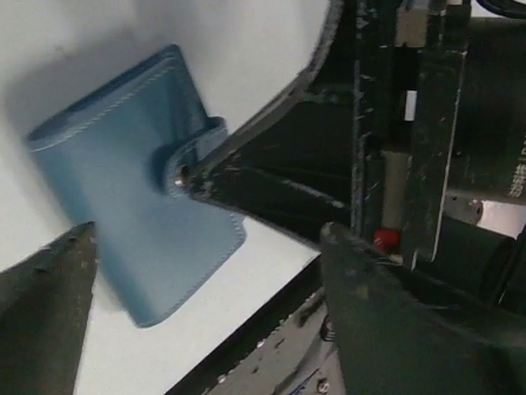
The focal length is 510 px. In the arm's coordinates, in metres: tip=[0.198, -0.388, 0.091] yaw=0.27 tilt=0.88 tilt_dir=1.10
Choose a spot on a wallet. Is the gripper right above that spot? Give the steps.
Wallet: pixel (114, 149)
Where the gripper would land: (99, 185)
Gap right in the picture ≈ 0.007 m
Gap up in the picture ≈ 0.014 m
Picture right, in the arm's axes = (cos(yaw), sin(yaw)) = (cos(0.27), sin(0.27)) = (0.964, 0.267)
Picture up, in the arm's axes = (-sin(yaw), cos(yaw)) = (-0.267, 0.964)
Move = gap right × picture right + gap up × picture up = 0.007 × (0.964, 0.267) + 0.014 × (-0.267, 0.964) = (0.003, 0.015) m
Target = tip + move = (0.198, -0.388) + (0.003, 0.015) = (0.201, -0.373) m
Length of the move = √(0.003² + 0.015²) = 0.015 m
Lined up (within 0.02 m)? 0.015 < 0.02, so yes
